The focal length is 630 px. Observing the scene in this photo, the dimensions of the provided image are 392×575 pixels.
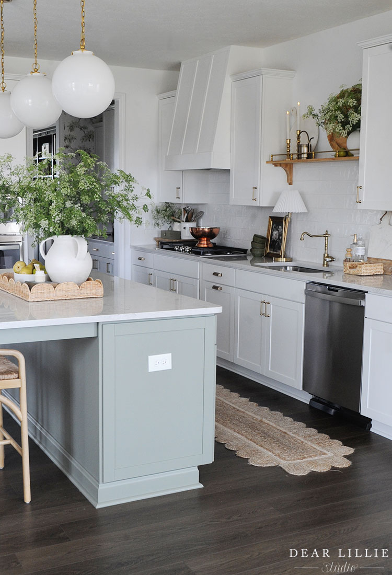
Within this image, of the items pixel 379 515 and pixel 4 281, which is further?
pixel 4 281

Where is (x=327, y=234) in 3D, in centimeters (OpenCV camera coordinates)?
(102, -41, 492)

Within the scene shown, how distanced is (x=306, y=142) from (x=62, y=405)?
10.0ft

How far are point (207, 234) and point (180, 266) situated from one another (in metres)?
0.48

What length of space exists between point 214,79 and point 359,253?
7.45ft

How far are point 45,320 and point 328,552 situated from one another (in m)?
1.53

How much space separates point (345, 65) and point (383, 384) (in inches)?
99.2

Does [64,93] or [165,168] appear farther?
[165,168]

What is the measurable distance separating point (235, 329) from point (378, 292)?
1.62m

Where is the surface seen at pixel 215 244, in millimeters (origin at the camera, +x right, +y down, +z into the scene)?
(193, -437, 6418)

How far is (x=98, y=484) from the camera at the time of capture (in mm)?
2953

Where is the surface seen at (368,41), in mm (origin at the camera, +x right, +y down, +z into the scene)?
(1117, -1598, 4109)

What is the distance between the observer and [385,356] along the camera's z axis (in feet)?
12.4

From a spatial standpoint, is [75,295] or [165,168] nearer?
[75,295]

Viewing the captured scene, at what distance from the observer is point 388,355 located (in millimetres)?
3756

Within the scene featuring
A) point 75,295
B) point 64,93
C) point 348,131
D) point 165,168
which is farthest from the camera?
point 165,168

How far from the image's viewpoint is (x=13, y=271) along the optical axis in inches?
147

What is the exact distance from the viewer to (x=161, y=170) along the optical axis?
6945 mm

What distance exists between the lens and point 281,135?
5.37m

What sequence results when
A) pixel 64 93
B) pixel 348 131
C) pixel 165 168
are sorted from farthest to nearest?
pixel 165 168 → pixel 348 131 → pixel 64 93

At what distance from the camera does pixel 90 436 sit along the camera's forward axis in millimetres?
3010

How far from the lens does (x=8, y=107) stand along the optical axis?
11.7 feet

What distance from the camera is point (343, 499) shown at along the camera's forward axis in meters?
3.08
